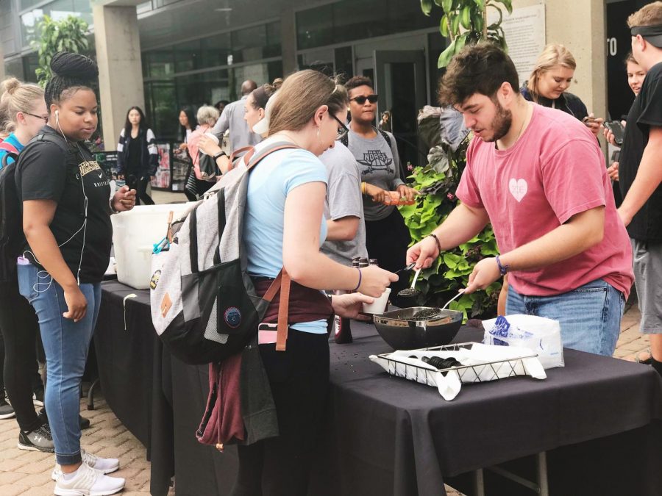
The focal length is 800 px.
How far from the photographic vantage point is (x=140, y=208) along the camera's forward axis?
173 inches

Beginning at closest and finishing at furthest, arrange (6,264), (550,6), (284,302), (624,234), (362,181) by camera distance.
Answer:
(284,302) < (624,234) < (6,264) < (362,181) < (550,6)

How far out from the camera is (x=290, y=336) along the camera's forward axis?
2.39 m

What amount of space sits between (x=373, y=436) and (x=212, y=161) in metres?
6.56

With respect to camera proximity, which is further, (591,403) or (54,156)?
(54,156)

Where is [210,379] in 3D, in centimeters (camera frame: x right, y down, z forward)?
(-38, 42, 256)

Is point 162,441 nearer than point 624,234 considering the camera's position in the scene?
No

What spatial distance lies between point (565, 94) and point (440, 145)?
102cm

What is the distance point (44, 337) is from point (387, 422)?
6.92 ft

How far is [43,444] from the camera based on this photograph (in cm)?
466

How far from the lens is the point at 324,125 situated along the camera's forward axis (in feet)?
8.05

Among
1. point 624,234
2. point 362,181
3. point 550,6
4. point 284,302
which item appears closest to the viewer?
point 284,302

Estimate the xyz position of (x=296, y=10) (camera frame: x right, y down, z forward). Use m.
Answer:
(-0.68, -4.75, 16.08)

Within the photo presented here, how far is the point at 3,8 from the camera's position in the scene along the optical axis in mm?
23188

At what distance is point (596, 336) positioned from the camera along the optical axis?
2.79m

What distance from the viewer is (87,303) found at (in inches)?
148

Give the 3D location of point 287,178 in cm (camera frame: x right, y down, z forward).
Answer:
(-12, -20, 229)

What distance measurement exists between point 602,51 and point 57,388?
18.3 feet

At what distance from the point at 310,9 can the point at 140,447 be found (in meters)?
12.5

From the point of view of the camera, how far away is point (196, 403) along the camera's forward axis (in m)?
3.31

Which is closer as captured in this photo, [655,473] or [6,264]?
[655,473]

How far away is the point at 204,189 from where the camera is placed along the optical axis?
11.3 meters

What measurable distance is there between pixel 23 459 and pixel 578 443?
3241mm
